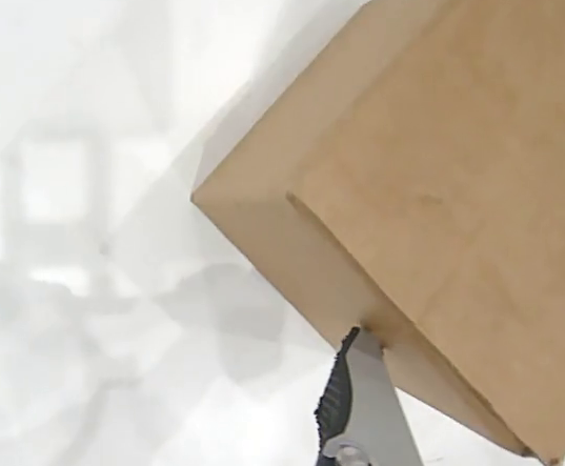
Question: Give an estimate of the distance between pixel column 133, row 24 and the carton at column 504, row 186.
Answer: Around 108 mm.

Question: How far does the carton at column 504, row 186 lie from the point of view of this shot?
Answer: Estimated at 105 mm.

Question: Could you estimate how far pixel column 54, row 341 is from the camera?
Answer: That's 149 mm.

Question: Guess how far pixel column 133, row 24 is from the lens.
Answer: Somewhere near 152 mm.

Question: Please tell me whether pixel column 109, row 52 or pixel column 280, row 143 is farther from the camera.
Answer: Pixel column 109, row 52.

Question: Work out how far pixel column 533, row 11 is from the camera's viewpoint.
Answer: I'd say 106 mm.

Question: What's the depth to pixel column 335, row 69?
Answer: Close to 136 mm.

Question: What is the depth value of pixel column 459, row 36?
Answer: That's 101 mm.

